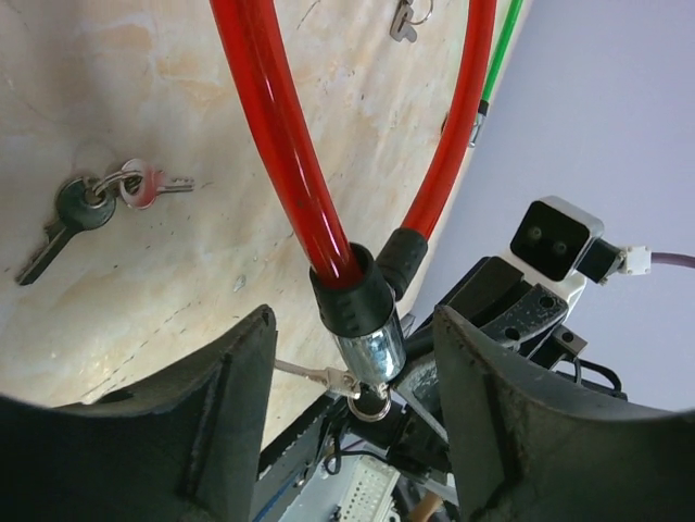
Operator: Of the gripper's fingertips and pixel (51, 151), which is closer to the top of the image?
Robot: pixel (51, 151)
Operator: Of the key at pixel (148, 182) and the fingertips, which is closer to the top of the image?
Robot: the key at pixel (148, 182)
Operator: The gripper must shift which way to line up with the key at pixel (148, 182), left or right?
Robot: left
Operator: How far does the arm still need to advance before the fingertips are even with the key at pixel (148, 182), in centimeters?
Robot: 1.7
